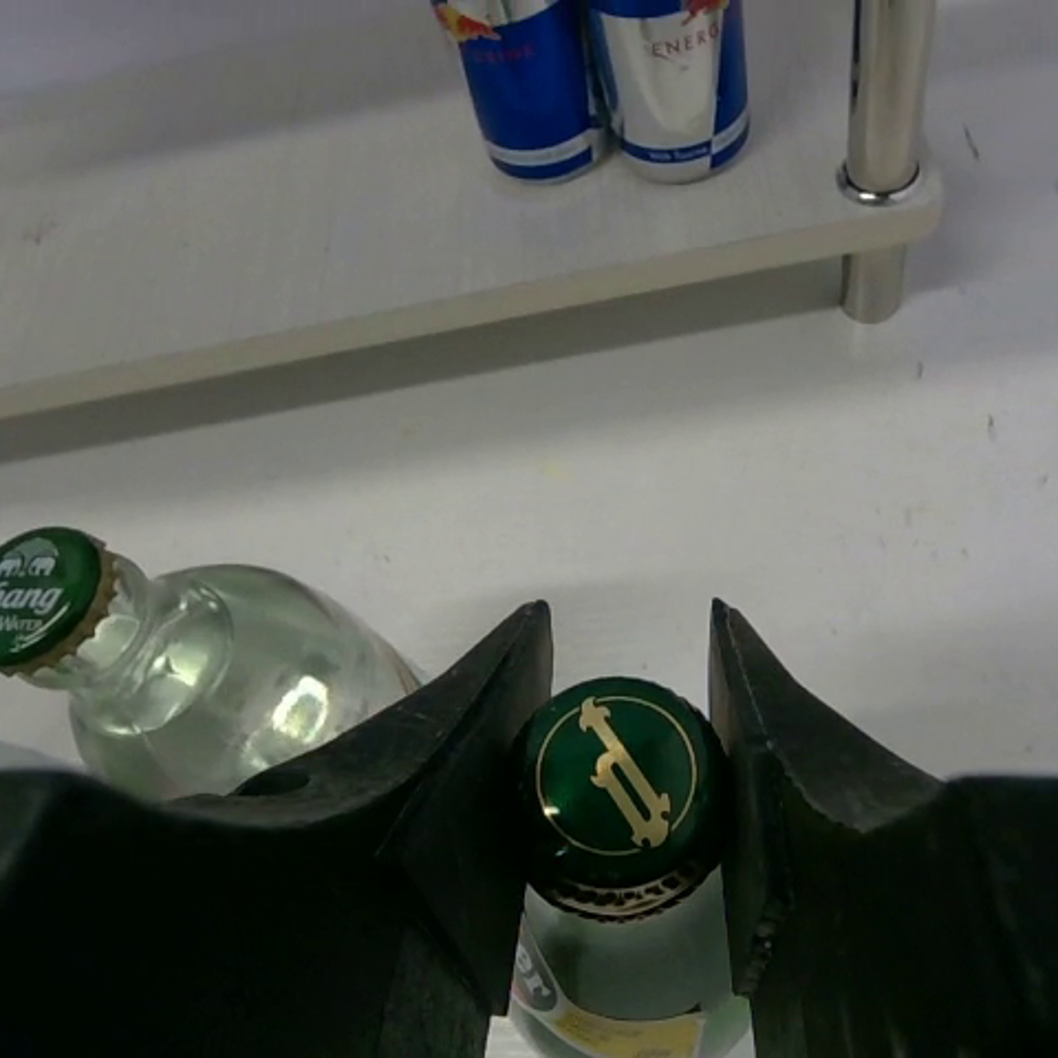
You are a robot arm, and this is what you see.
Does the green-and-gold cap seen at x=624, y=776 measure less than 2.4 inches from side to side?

Yes.

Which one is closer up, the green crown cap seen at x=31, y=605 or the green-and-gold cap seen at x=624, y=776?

The nearer one is the green-and-gold cap.

